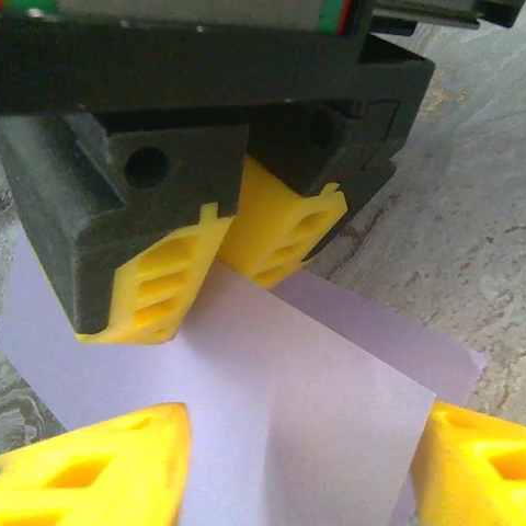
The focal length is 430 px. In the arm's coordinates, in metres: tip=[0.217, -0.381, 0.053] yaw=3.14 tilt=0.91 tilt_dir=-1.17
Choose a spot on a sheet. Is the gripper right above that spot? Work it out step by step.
Sheet: at (295, 374)
Spot straight below the gripper: (295, 425)
Error right in the image: about 0.003 m
Error up in the image: about 0.010 m
Image right, in the arm's axes = (cos(yaw), sin(yaw)) = (cos(3.14), sin(3.14)) = (-1.000, 0.002)
Image up, in the arm's axes = (-sin(yaw), cos(yaw)) = (-0.002, -1.000)
Move = error right * image right + error up * image up = 0.003 * (-1.000, 0.002) + 0.010 * (-0.002, -1.000) = (-0.003, -0.010) m
New position = tip + move = (0.217, -0.381) + (-0.003, -0.010) = (0.214, -0.391) m
Distance to move = sqrt((-0.003)^2 + (-0.010)^2) = 0.010 m
Lined up (within 0.02 m)? 0.010 < 0.02, so yes
